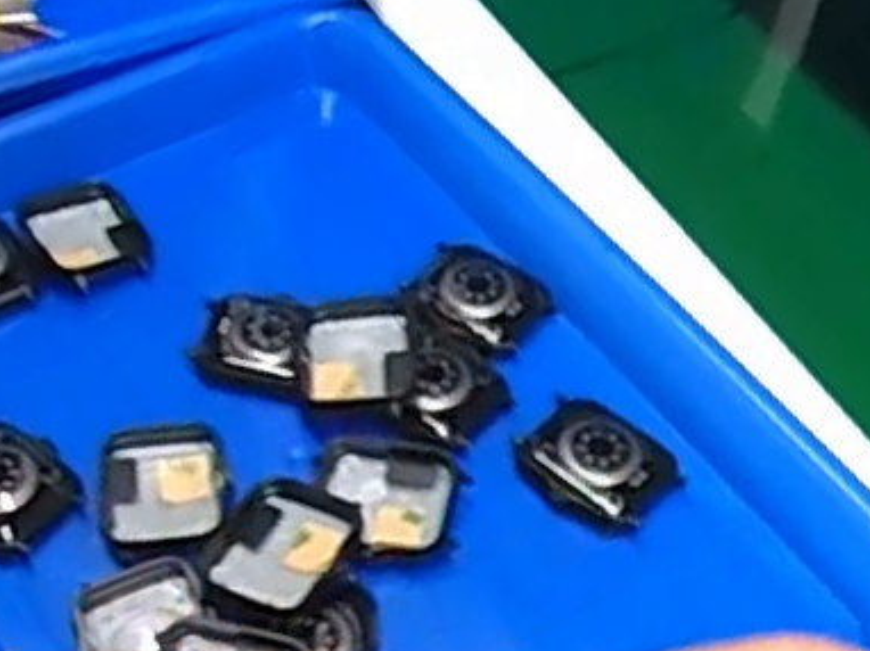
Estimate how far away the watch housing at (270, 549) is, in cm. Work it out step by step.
Edges: (317, 489), (234, 608)
True span ≈ 4.2 cm
Apparent span = sqrt((317 - 234)^2 + (608 - 489)^2) = 145 px
Focal length ≈ 1440 px
Distance = focal length * true span / apparent span = 1440 * 4.2 / 145 = 41.7 cm
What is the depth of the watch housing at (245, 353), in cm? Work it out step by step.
Edges: (194, 348), (304, 348)
True span ≈ 3.6 cm
Apparent span = 304 - 194 = 110 px
Distance = focal length * true span / apparent span = 1440 * 3.6 / 110 = 47.1 cm
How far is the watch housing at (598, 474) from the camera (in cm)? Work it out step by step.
Edges: (537, 426), (652, 509)
True span ≈ 4.4 cm
Apparent span = sqrt((652 - 537)^2 + (509 - 426)^2) = 142 px
Distance = focal length * true span / apparent span = 1440 * 4.4 / 142 = 44.6 cm
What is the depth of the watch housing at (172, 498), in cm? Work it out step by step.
Edges: (97, 490), (230, 490)
True span ≈ 4.0 cm
Apparent span = 230 - 97 = 133 px
Distance = focal length * true span / apparent span = 1440 * 4.0 / 133 = 43.3 cm
